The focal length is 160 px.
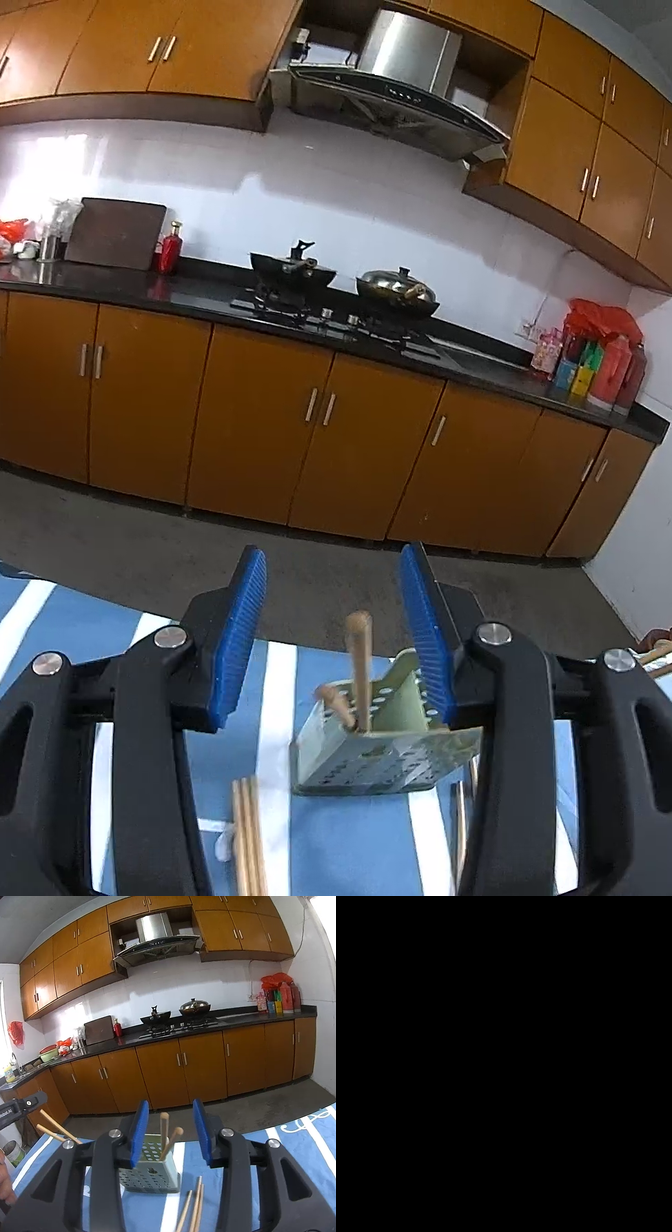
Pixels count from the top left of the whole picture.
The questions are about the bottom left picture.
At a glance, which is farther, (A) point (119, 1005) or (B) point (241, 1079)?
(A) point (119, 1005)

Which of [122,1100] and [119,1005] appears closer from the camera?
[122,1100]

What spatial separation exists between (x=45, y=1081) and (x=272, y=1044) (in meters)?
2.39

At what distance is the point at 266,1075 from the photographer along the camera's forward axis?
1356 mm

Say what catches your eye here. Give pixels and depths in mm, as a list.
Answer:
- green holder (151, 1177): 234 mm

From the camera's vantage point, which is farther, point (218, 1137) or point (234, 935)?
point (234, 935)

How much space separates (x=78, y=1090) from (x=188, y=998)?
1.62 metres

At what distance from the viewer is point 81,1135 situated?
140.0cm

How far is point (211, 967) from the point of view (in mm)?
1552

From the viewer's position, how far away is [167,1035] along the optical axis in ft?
4.25

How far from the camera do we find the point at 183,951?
141.2 cm

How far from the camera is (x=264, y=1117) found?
1140 millimetres

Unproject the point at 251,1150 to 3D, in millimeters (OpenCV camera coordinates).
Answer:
(43, 45, 65)

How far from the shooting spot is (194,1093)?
4.817 ft

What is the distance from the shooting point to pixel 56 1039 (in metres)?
1.98

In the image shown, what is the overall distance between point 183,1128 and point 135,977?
170.0cm

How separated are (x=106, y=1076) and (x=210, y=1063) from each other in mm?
976

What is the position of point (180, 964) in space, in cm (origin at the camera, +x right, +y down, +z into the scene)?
(14.2, -114.4, 157.0)
